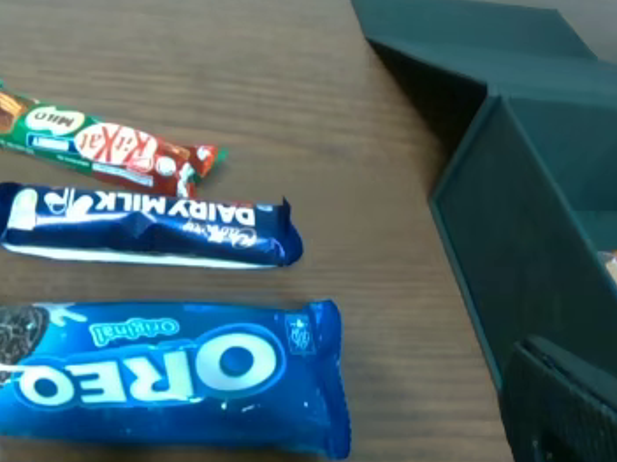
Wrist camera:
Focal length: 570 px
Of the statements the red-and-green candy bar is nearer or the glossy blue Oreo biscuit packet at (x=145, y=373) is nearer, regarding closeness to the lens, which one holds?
the glossy blue Oreo biscuit packet is nearer
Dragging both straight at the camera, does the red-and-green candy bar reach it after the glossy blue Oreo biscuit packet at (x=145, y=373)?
yes
